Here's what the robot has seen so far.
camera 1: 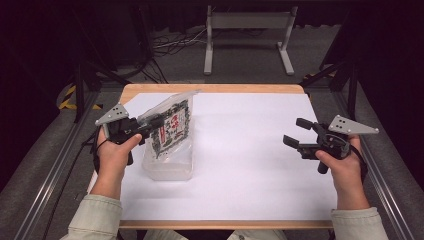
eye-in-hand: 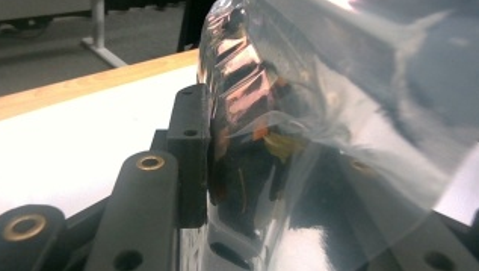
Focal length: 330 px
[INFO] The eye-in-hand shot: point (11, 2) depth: 4.5 feet.
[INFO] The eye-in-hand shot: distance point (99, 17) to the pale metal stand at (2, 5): 1.5 feet.
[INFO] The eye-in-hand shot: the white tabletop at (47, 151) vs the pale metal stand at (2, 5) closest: The white tabletop.
